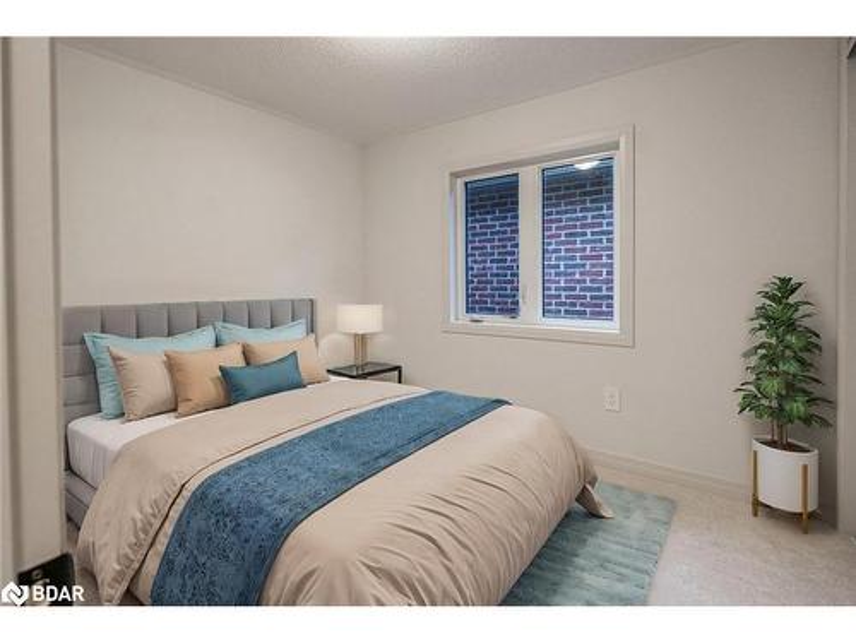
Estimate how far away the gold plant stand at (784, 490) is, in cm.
222.5
